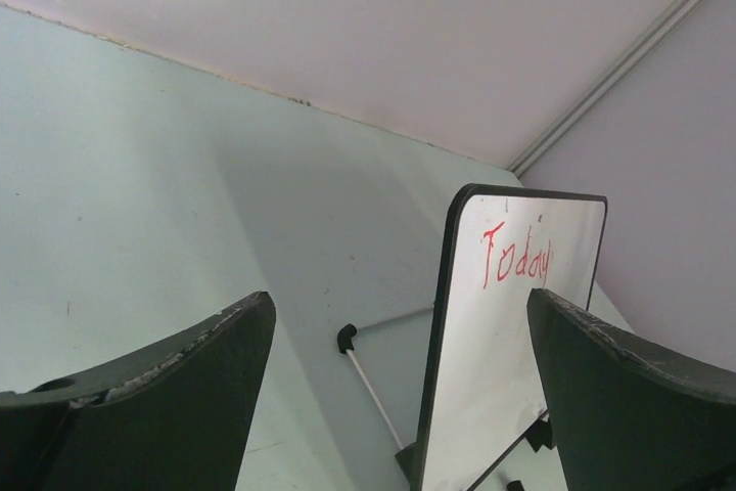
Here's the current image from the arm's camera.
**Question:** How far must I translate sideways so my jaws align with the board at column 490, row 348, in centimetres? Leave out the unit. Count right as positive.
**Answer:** 5.6

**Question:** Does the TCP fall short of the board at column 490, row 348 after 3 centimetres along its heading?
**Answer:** yes

